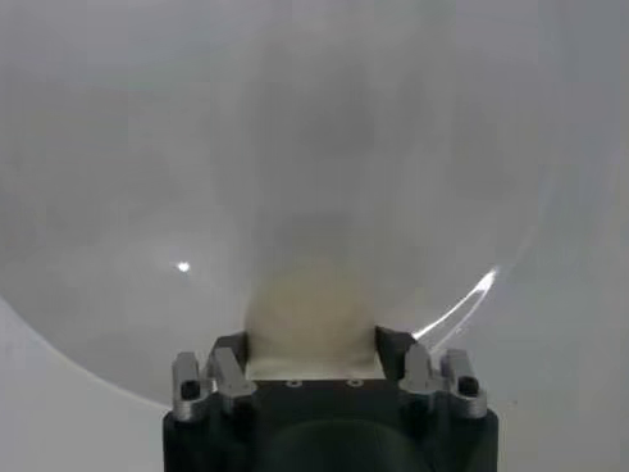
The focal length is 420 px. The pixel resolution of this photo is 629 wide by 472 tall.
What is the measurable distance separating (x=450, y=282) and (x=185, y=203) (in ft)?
0.52

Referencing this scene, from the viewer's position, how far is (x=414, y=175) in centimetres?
24.0

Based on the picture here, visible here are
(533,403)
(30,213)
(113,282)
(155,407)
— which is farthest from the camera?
(533,403)

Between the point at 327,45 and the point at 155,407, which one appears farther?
the point at 155,407

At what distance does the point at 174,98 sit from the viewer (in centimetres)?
21.1

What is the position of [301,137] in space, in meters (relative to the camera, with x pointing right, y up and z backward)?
(-0.007, 0.052, -0.227)

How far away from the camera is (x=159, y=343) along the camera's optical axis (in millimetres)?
232

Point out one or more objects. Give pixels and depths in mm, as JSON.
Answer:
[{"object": "plate", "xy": [112, 193], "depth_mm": 212}]

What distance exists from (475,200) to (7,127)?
0.797ft

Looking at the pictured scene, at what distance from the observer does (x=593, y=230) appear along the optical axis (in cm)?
27.5

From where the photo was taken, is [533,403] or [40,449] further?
[533,403]

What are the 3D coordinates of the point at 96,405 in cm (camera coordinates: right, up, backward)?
(-12.9, -10.0, -24.0)

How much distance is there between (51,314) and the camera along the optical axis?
21.0 centimetres

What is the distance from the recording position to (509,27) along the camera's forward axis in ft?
0.73

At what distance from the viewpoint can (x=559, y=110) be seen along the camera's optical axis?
9.41 inches

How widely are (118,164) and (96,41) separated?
5.8cm

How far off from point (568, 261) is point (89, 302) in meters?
0.29

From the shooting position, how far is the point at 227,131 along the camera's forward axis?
220 mm
